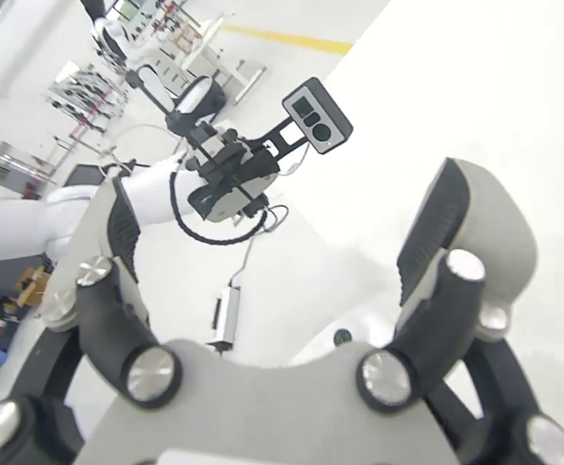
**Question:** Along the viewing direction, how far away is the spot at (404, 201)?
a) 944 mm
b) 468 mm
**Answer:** b)

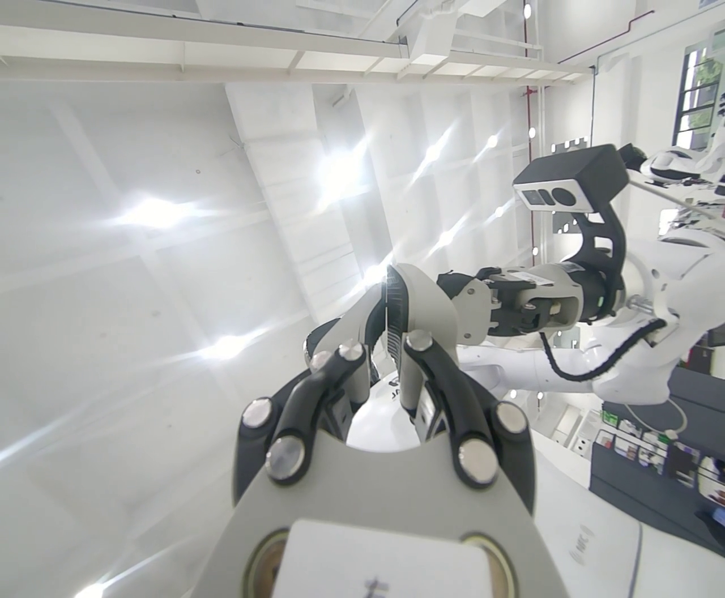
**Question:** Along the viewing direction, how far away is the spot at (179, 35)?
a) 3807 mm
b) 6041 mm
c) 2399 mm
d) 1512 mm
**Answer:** c)

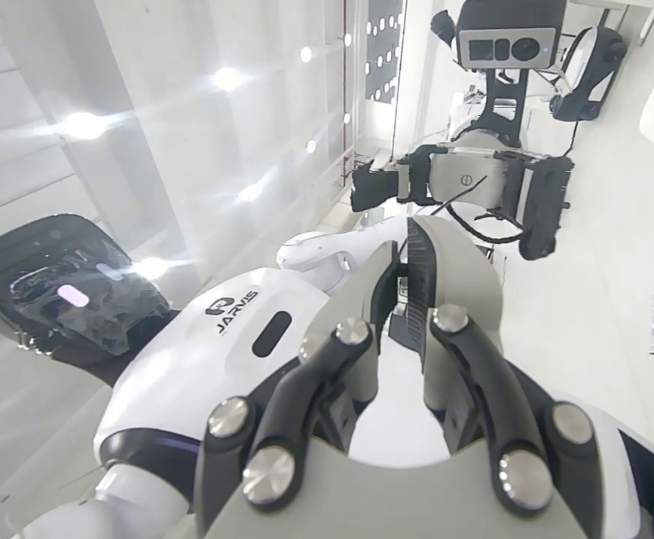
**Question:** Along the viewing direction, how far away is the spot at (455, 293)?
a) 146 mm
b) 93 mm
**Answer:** b)

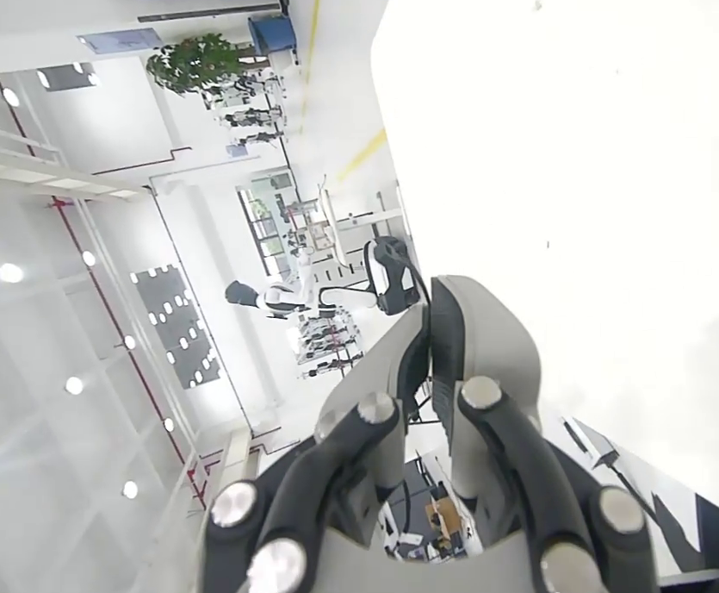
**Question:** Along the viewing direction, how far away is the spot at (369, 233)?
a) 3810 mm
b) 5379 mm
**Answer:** a)

